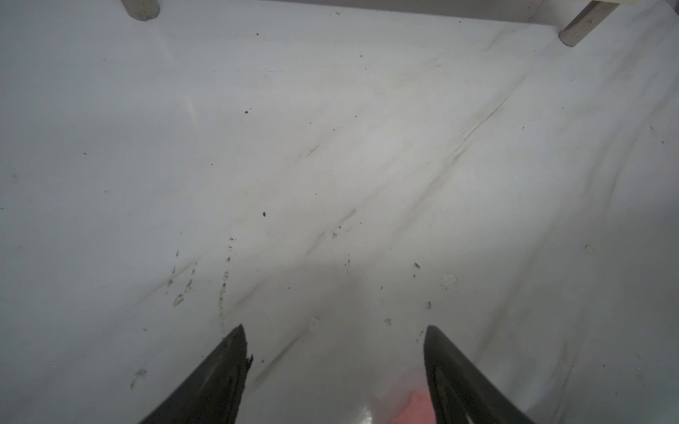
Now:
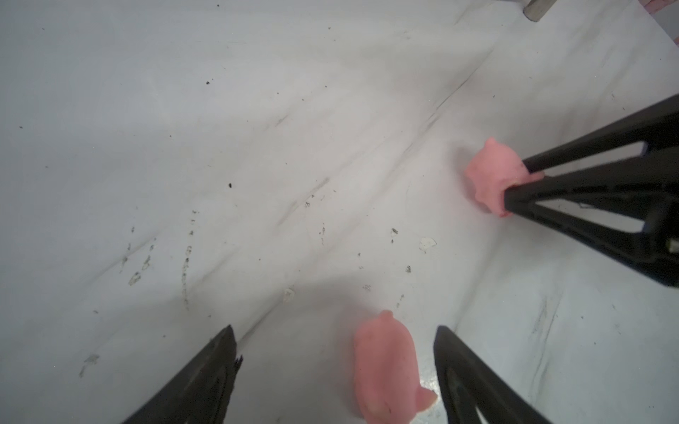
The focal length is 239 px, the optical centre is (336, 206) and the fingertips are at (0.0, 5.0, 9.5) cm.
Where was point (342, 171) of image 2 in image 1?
[368, 203]
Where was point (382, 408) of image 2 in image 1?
out of view
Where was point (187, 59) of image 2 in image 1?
[228, 88]
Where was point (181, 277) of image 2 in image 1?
[218, 301]
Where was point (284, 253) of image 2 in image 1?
[312, 283]
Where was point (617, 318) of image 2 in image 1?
[641, 368]
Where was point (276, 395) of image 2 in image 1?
[299, 419]
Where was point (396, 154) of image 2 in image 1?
[421, 187]
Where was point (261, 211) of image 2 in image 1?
[292, 240]
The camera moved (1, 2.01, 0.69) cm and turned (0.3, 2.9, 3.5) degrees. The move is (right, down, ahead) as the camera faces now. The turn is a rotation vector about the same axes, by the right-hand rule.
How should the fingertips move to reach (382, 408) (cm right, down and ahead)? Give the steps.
In image 1: out of view, so can't triangulate
Estimated depth ≈ 9.9 cm
Right of the camera ≈ 1.9 cm
Down from the camera ≈ 7.9 cm
Offset = (right, down, depth) - fingertips = (1.9, 7.9, 9.9) - (0.0, 5.0, 9.5) = (1.9, 2.9, 0.4) cm
Between the fingers? no
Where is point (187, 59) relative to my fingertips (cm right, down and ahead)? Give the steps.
In image 1: (228, 88)
Lens distortion: small
With the camera's turn undone = (228, 88) rotated by (-0.3, -2.9, -3.5) degrees = (206, 94)
Disparity in y = 94 - 59 = 35 px
Pixels from centre = 94 - 206 = -112 px
Depth = (focal length × move down - pixels from centre × move ahead) / disparity = (239 × 2.01 - (-112) × 0.69) / 35 = (480.39 - (-77.28)) / 35 = 557.67 / 35 = 15.9 cm
Right of the camera ≈ -10.0 cm
Down from the camera ≈ -9.2 cm
Offset = (right, down, depth) - fingertips = (-10.0, -9.2, 15.9) - (0.0, 5.0, 9.5) = (-10.0, -14.2, 6.4) cm
Between the fingers? no
